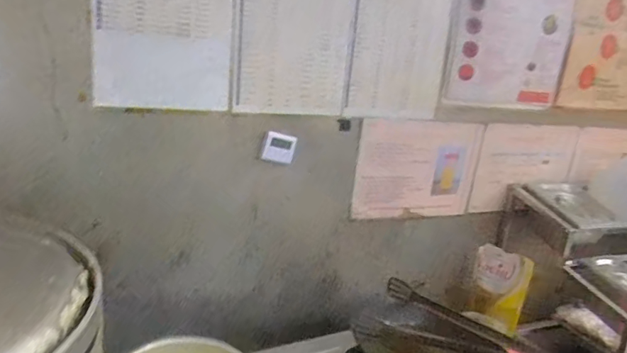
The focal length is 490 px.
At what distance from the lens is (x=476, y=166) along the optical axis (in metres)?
1.13

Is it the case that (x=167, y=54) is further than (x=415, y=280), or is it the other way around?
(x=415, y=280)

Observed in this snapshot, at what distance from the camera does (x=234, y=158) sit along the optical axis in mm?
891

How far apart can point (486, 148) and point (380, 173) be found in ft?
0.94

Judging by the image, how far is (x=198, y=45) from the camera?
2.743 ft

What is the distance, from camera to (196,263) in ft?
2.97

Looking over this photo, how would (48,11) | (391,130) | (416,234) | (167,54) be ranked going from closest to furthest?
(48,11) < (167,54) < (391,130) < (416,234)

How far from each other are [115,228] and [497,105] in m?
0.84

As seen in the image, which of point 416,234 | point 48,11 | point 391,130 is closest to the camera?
point 48,11

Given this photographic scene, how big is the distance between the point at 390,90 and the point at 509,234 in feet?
1.65

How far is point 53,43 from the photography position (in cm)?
71.1

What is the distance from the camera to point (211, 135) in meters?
0.86

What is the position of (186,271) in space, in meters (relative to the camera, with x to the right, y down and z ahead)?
(-0.233, 0.173, 0.899)

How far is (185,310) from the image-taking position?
2.955ft

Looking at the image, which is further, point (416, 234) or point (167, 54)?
point (416, 234)

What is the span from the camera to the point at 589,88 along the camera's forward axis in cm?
124.1

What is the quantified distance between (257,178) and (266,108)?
0.13 meters

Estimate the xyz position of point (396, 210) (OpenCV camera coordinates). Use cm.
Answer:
(17.9, 7.4, 106.3)

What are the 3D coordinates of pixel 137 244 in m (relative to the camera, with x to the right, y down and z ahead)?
(-0.307, 0.119, 0.855)

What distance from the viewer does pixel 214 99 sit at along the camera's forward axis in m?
0.87

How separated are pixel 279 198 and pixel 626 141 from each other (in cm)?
100.3

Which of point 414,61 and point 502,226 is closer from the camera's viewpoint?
point 414,61

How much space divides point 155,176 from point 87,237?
14.6cm
